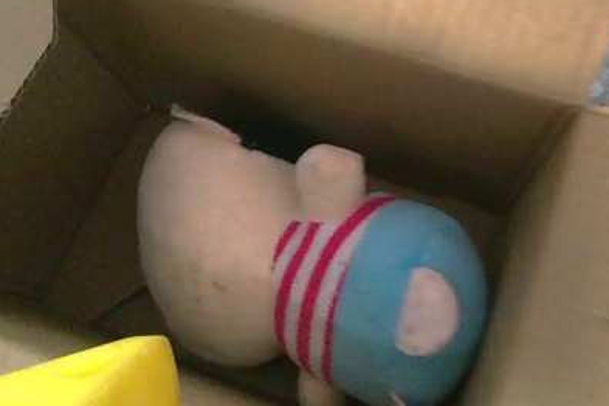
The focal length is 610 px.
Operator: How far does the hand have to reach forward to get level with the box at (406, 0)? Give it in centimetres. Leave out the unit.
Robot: 13.6
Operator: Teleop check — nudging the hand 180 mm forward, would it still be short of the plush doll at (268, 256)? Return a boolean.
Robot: false
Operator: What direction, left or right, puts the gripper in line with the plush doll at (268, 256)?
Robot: left
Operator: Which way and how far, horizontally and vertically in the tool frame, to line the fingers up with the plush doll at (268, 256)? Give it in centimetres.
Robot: 5.2 left / 7.5 down
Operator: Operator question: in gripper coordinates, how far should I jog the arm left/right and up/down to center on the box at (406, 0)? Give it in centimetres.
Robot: 0.3 right / 2.5 up
